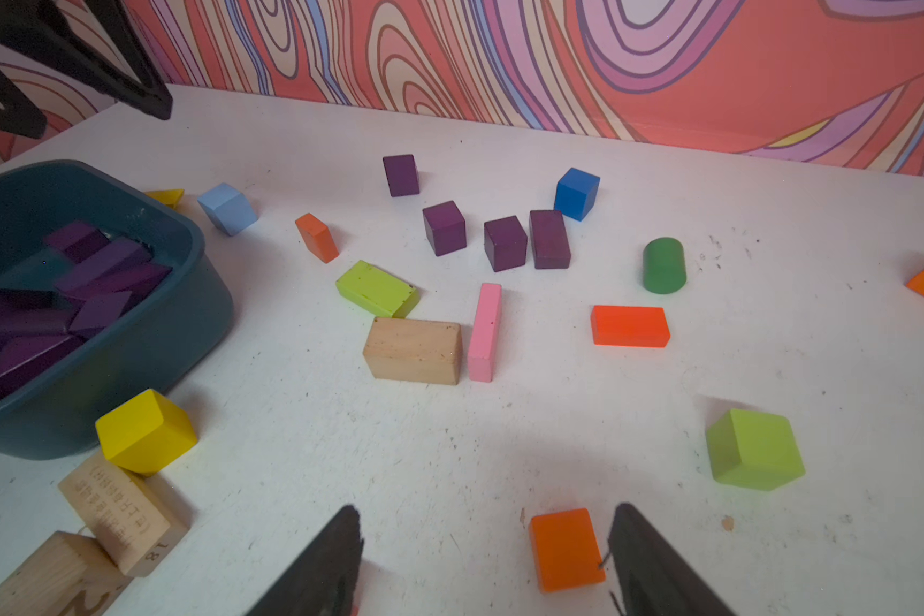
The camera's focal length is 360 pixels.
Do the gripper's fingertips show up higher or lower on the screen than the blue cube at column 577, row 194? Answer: lower
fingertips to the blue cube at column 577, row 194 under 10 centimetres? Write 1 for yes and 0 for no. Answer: 0
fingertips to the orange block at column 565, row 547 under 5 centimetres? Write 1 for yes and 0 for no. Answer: 0
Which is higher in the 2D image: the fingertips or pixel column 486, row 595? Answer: the fingertips
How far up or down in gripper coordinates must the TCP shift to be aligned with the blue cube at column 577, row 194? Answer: up: 3.7 centimetres
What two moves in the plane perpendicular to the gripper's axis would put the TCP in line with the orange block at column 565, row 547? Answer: right: 3.9 centimetres / down: 8.2 centimetres
